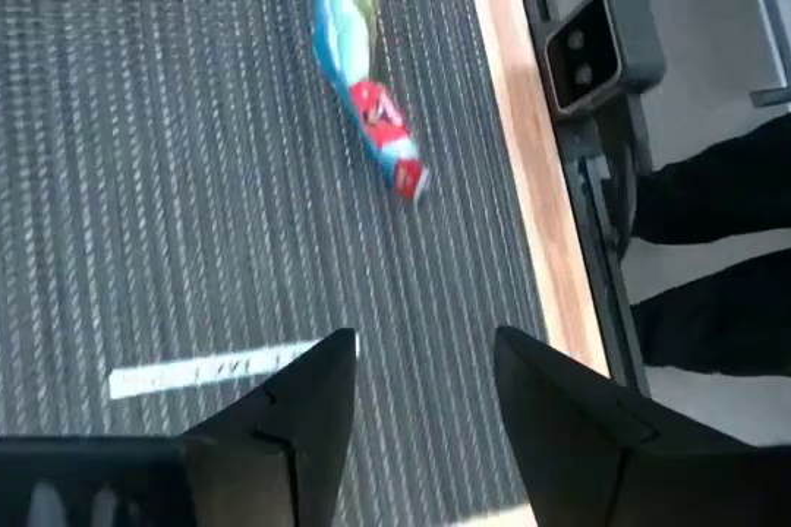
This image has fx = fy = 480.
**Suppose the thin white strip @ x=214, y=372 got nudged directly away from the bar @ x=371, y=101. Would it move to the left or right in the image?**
Left.

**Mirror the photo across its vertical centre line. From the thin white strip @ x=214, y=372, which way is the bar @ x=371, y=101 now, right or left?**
Left.

